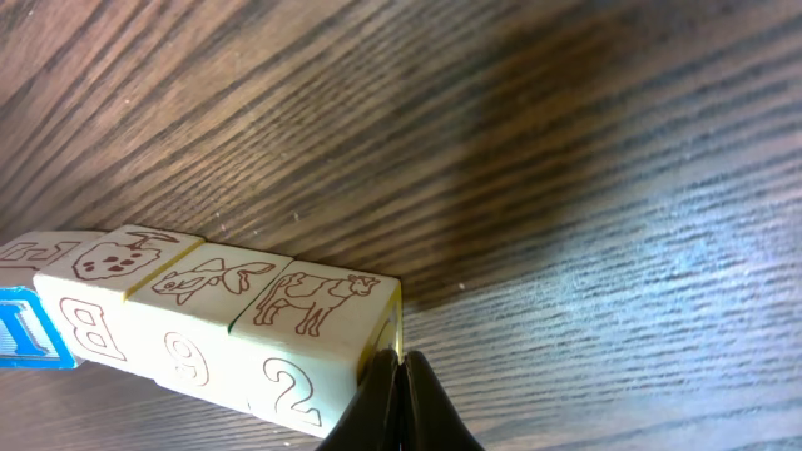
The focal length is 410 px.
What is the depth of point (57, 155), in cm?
12.3
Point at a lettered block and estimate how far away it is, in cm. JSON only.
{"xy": [307, 336], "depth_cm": 8.7}
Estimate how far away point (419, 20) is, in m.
0.075
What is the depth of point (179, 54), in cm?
9.4
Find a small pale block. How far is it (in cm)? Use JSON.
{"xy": [191, 302], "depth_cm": 9.6}
